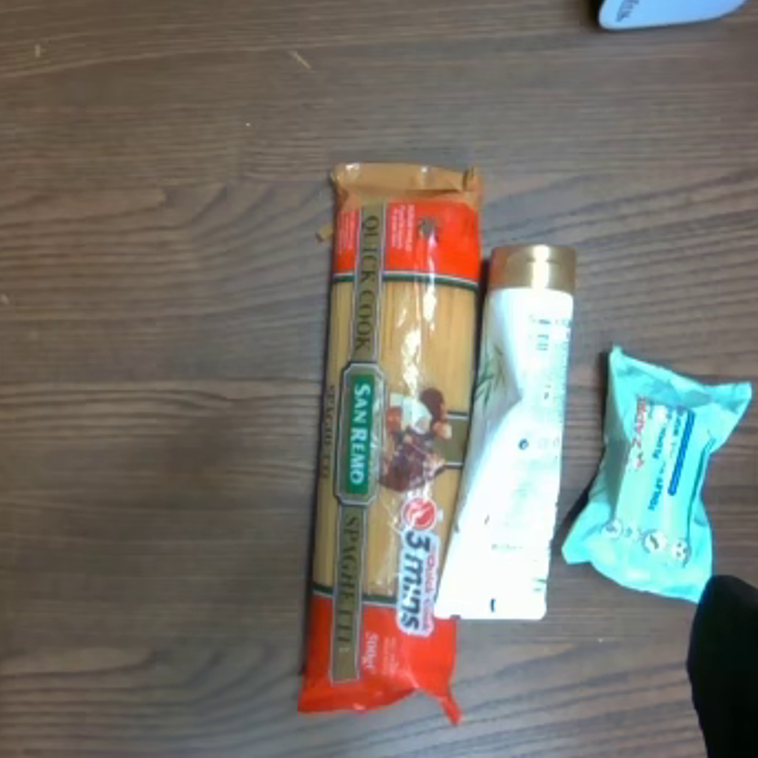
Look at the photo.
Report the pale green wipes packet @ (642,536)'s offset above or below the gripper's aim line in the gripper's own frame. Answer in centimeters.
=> down 18.8
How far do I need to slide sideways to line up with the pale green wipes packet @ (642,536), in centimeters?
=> right 19.0
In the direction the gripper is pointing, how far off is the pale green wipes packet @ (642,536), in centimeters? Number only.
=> 24.3
